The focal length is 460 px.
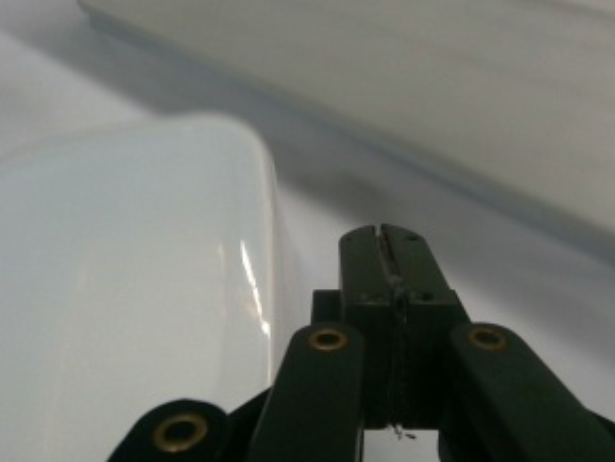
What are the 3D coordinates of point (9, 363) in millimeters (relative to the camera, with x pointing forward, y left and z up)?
(204, 126, -56)

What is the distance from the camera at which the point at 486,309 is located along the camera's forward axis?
17.9 centimetres

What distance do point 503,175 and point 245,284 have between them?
0.122 m

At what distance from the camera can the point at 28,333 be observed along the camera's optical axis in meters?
0.210

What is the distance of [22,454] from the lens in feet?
0.596

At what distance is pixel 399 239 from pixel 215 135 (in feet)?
0.534

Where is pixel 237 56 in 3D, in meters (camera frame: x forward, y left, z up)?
(0.276, 0.040, 0.102)

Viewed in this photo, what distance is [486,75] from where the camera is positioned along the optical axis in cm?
23.1

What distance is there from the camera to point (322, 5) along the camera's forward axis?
0.289m

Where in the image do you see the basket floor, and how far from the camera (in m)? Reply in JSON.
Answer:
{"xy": [484, 101], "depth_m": 0.222}

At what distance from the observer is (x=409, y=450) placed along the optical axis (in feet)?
0.517

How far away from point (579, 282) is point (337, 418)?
6.35 inches

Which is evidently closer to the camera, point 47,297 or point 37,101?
point 47,297

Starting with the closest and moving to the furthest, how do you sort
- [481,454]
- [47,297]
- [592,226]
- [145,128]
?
[481,454] < [592,226] < [47,297] < [145,128]

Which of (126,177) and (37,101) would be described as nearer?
(126,177)

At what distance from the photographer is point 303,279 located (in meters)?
0.202

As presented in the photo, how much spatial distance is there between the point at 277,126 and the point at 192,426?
21.3 cm

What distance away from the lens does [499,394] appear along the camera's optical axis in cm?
5.9
